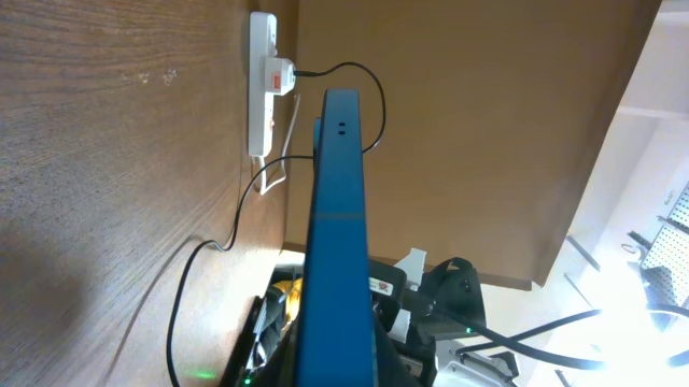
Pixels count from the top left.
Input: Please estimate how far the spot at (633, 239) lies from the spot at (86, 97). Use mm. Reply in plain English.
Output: The spot at (633, 239) and the spot at (86, 97) sit about 2995 millimeters from each other.
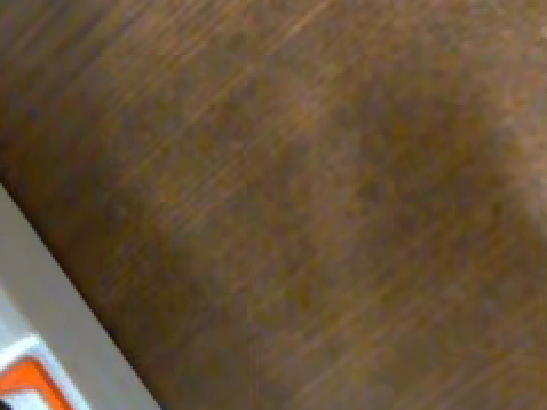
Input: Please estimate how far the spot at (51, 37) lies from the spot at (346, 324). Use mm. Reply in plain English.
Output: The spot at (51, 37) and the spot at (346, 324) sit about 81 millimeters from each other.
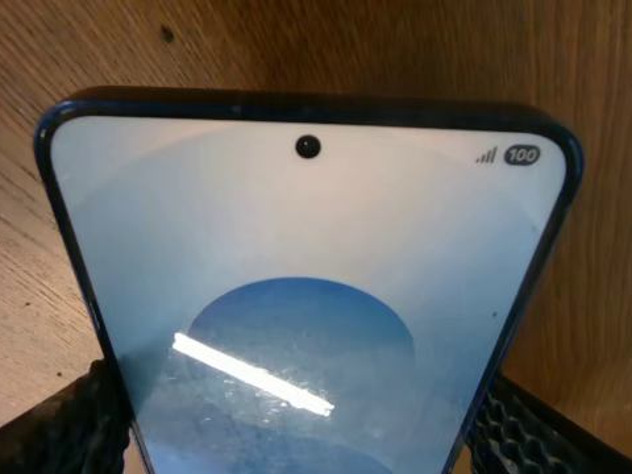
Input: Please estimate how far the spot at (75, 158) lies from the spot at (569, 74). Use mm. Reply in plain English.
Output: The spot at (75, 158) and the spot at (569, 74) sit about 138 millimeters from each other.
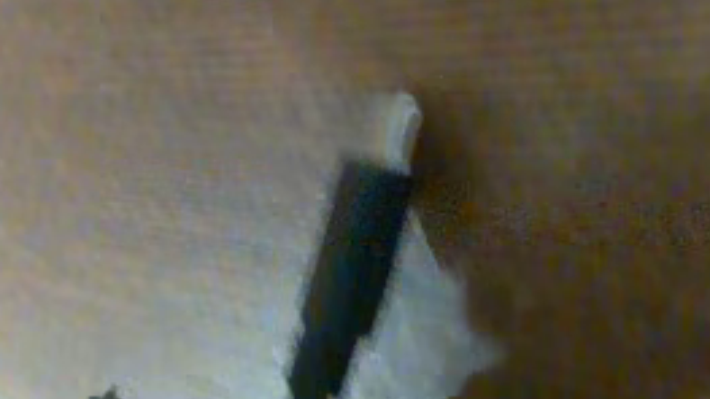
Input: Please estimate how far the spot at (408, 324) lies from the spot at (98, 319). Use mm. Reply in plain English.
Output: The spot at (408, 324) and the spot at (98, 319) sit about 70 millimeters from each other.
